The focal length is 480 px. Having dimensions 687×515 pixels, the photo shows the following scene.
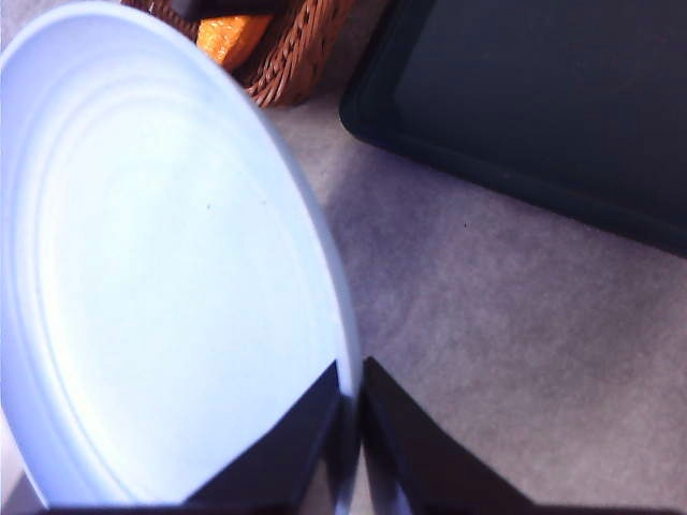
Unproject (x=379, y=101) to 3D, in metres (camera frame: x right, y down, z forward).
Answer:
(0.018, -0.102, 0.319)

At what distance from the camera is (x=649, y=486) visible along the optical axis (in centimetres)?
21.2

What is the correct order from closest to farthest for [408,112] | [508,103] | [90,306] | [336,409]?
[336,409], [90,306], [508,103], [408,112]

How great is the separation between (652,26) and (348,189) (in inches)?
7.41

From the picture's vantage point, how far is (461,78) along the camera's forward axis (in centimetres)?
29.5

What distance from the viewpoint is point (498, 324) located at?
25.7 cm

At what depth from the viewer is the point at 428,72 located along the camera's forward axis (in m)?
0.307

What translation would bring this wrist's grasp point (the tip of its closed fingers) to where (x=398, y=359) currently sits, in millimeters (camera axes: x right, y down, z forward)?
(26, 30, 154)

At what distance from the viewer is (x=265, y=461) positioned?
75mm

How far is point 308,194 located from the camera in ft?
0.331

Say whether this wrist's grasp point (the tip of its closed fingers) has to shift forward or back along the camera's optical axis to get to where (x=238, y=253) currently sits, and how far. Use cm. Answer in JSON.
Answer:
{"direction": "forward", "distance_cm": 2.0}

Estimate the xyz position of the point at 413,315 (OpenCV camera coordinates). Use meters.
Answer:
(0.036, 0.035, 0.279)

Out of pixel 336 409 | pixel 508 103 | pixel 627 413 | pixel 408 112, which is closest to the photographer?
pixel 336 409

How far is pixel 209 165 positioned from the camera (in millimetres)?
140

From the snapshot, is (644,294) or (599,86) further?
(599,86)

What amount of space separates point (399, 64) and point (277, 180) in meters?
0.226

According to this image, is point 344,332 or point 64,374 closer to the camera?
point 344,332

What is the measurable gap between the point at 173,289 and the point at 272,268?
0.048 metres

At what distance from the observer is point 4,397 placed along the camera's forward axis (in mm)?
205

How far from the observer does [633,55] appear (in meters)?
0.253

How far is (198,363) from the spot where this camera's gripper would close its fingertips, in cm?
6.5

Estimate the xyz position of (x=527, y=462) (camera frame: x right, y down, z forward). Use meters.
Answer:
(0.085, 0.101, 0.237)

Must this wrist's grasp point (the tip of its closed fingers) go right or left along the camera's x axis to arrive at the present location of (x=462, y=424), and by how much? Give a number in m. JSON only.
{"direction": "right", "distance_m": 0.057}

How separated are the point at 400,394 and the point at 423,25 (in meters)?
0.284

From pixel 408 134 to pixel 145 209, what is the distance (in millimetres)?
185

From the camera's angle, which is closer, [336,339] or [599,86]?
[336,339]

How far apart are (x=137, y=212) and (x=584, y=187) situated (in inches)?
8.27
